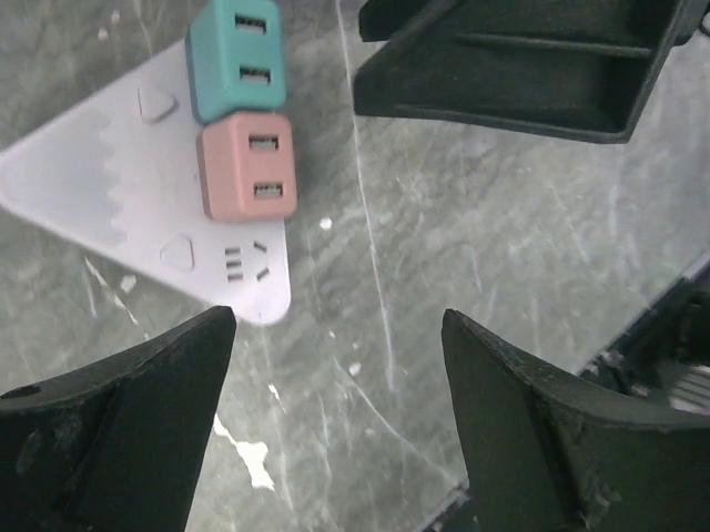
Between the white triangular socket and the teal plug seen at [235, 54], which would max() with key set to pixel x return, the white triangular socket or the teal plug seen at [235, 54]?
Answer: the teal plug
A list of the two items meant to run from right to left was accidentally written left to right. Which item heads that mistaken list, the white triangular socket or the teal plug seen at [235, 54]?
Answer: the white triangular socket
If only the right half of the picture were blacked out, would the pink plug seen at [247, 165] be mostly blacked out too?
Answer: no
